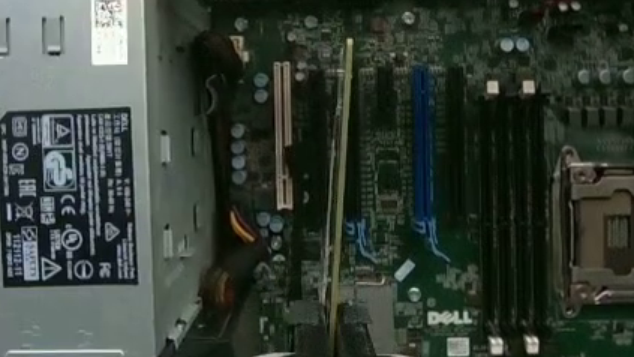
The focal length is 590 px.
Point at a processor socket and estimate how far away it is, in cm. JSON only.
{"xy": [616, 218], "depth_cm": 34.9}
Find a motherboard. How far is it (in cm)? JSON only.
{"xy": [556, 150], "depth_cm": 35.2}
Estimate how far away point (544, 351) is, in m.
0.353
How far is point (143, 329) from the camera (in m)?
0.216
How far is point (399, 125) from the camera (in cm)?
35.6
